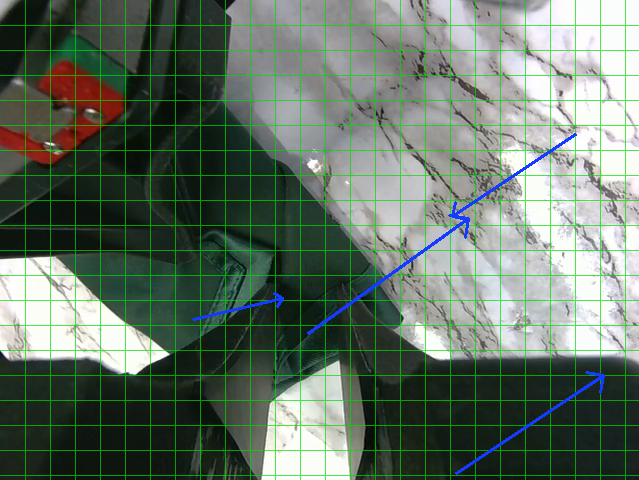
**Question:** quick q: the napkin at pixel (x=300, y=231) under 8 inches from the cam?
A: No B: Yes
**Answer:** B: Yes

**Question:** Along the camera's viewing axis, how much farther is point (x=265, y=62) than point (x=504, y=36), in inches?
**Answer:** 0.9 inches

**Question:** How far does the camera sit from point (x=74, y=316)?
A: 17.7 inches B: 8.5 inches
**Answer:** B: 8.5 inches

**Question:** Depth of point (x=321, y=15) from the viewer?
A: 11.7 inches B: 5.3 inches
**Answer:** B: 5.3 inches

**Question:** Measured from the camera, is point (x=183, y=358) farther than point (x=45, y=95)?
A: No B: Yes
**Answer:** B: Yes

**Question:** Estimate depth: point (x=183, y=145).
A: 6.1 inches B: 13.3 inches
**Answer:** A: 6.1 inches

